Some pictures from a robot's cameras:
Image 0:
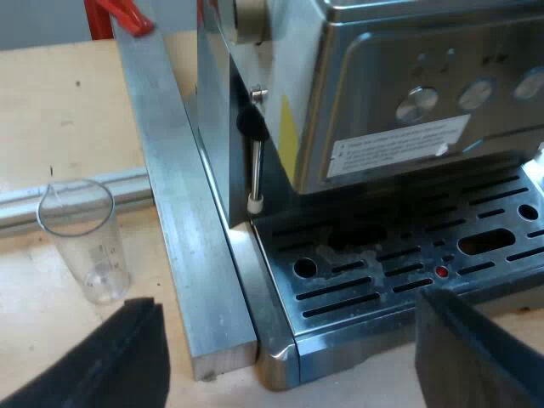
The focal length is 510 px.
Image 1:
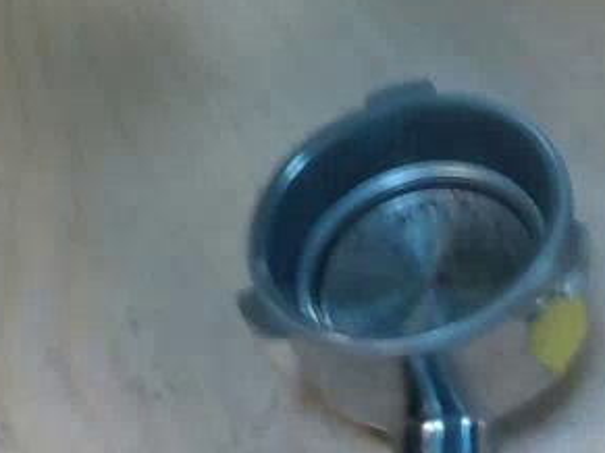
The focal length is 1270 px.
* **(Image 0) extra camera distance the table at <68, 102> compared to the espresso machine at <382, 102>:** 0.379 m.
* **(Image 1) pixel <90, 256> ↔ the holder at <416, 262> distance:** 0.082 m.
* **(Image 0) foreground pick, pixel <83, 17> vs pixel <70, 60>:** Pixel <70, 60>.
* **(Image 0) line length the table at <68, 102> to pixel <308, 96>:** 0.469 m.
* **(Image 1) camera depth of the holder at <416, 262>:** 0.242 m.
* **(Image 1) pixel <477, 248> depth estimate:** 0.240 m.
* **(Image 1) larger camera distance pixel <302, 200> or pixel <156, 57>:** Pixel <156, 57>.
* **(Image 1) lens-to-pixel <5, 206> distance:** 0.300 m.
